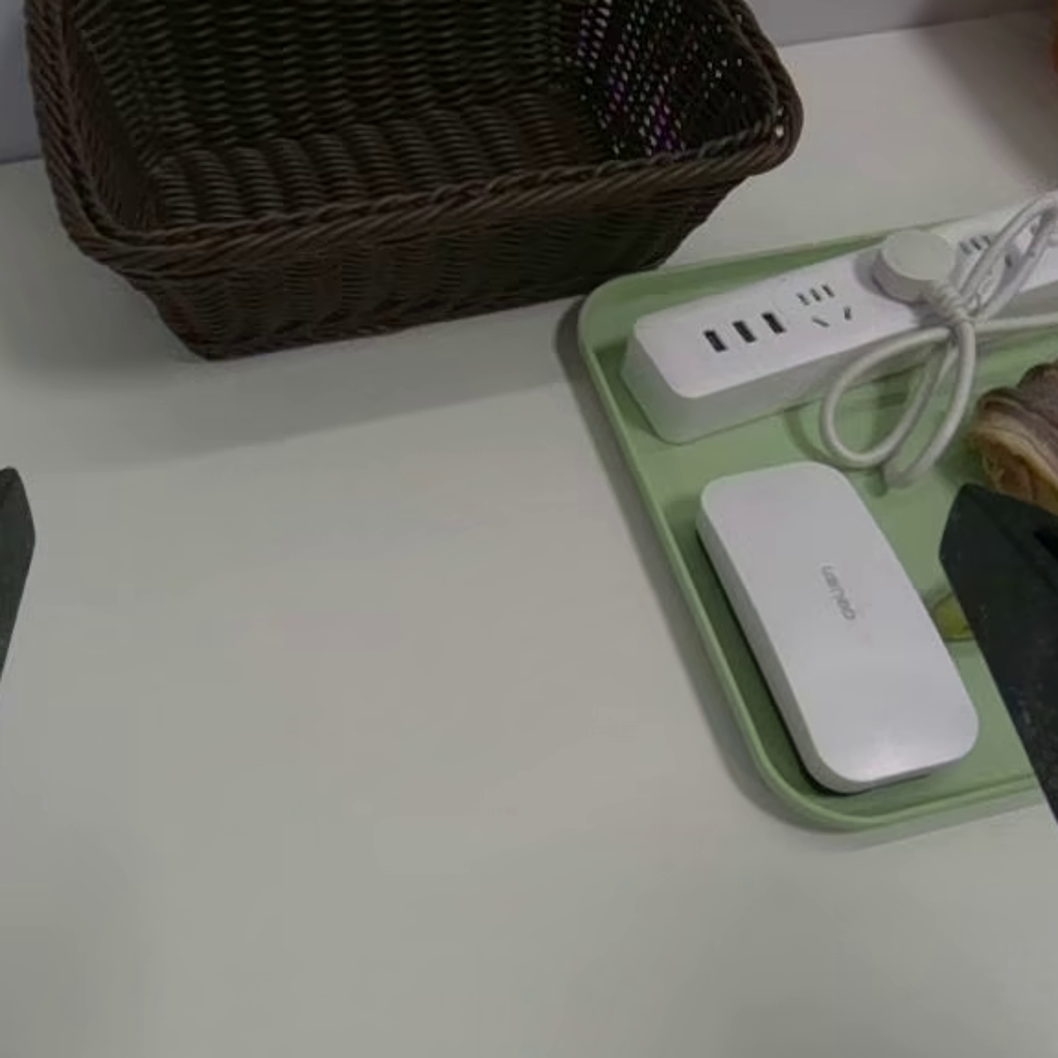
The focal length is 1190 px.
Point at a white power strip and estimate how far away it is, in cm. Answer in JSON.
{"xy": [740, 354], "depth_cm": 48.6}
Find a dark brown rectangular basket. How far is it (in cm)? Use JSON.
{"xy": [413, 109], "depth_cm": 60.1}
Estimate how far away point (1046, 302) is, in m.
0.516
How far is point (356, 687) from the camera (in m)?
0.442
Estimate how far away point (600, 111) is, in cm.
59.6
